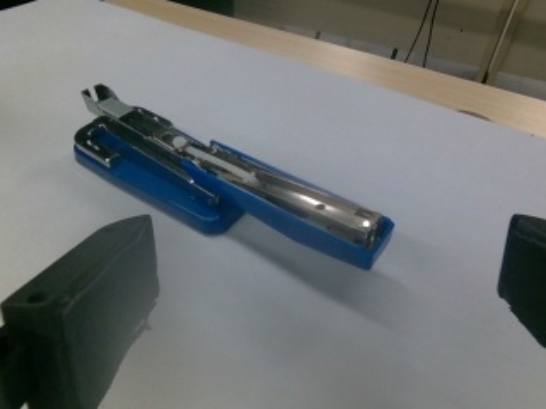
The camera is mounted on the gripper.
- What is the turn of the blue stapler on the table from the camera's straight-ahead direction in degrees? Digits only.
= 50
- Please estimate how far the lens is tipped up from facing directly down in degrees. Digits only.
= 44
